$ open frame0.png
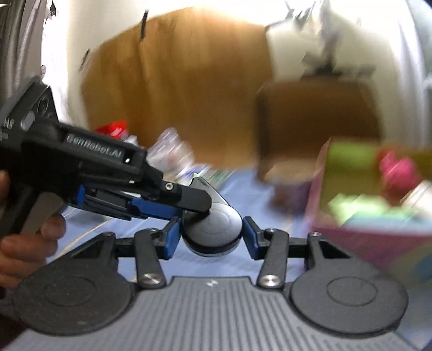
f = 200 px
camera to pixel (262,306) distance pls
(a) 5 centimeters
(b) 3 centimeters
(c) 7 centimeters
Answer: a
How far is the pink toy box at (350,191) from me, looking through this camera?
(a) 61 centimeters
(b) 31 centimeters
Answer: b
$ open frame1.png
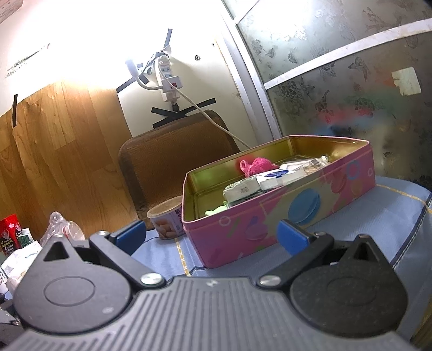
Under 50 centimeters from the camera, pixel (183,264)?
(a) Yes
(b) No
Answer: a
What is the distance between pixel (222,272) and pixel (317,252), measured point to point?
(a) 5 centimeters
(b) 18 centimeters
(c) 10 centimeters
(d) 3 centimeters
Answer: b
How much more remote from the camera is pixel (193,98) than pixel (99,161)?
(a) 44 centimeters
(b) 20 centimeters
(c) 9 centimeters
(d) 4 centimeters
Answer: c
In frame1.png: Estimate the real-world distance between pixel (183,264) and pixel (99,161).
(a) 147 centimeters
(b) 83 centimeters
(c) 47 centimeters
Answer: c
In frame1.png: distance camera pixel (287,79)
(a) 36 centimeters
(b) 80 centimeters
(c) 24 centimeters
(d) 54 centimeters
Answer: d
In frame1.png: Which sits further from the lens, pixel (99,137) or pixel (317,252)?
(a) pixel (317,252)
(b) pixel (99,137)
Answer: b
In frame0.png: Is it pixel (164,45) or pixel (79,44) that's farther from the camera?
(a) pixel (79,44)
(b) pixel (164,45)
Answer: a
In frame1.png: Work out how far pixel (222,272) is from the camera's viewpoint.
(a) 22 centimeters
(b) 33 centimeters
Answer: a
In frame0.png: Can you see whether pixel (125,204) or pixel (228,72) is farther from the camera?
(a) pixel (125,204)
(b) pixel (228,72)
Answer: b
